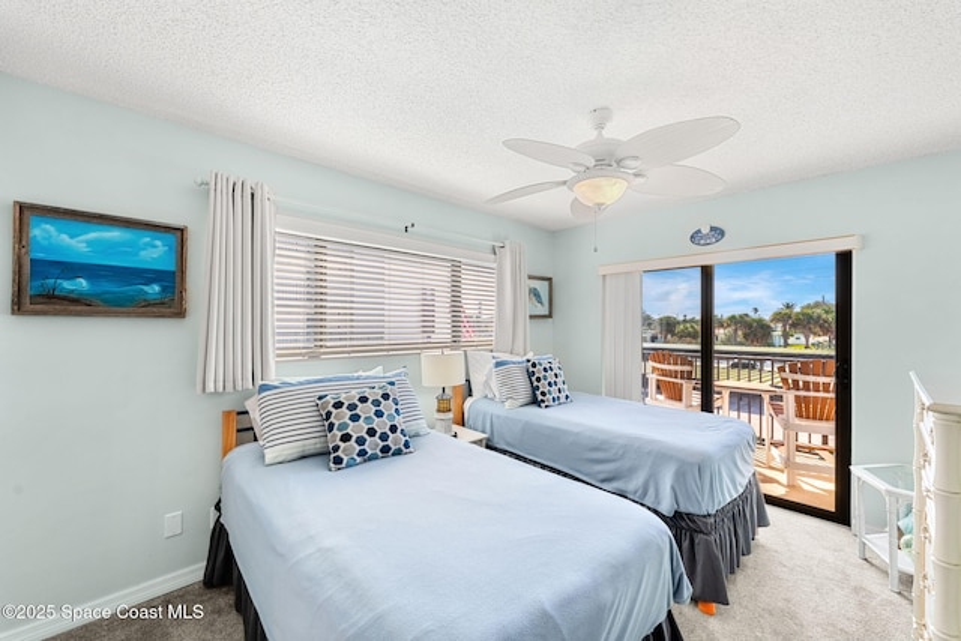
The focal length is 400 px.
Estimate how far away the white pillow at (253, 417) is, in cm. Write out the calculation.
Edges: (253, 395), (256, 440)
Actual size ≈ 25.4 cm
Size in pixels = √((256 - 253)² + (440 - 395)²) = 45 px
Distance = focal length × actual size / size in pixels = 400 × 25.4 / 45 = 225.8 cm
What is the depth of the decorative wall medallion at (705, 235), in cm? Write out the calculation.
Edges: (689, 240), (725, 231)
Actual size ≈ 32.6 cm
Size in pixels = √((725 - 689)² + (240 - 231)²) = 37 px
Distance = focal length × actual size / size in pixels = 400 × 32.6 / 37 = 352.4 cm
